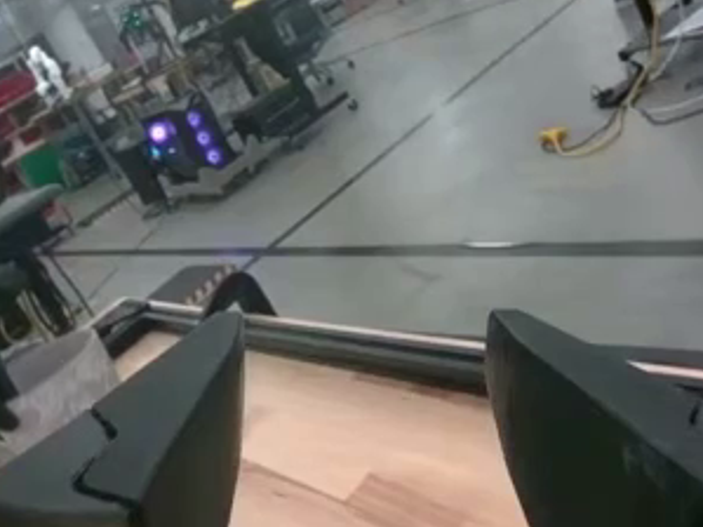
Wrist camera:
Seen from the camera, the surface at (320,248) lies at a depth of 130.3 inches.
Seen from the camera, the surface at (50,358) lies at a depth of 24.8 inches.
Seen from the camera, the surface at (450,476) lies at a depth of 16.5 inches.
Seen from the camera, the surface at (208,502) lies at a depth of 3.2 inches.
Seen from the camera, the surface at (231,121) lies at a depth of 194.2 inches.
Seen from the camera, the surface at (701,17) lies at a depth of 127.5 inches.
